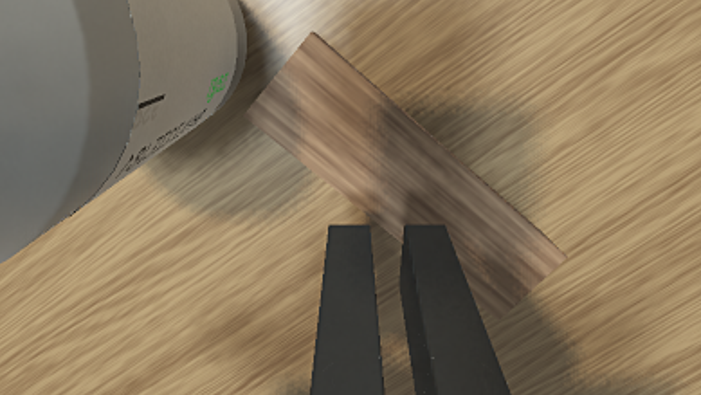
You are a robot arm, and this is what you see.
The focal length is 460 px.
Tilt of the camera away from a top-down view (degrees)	21
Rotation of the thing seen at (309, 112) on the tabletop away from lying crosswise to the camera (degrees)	41
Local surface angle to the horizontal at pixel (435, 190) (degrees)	0
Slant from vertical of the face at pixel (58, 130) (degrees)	29
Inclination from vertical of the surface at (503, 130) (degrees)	90
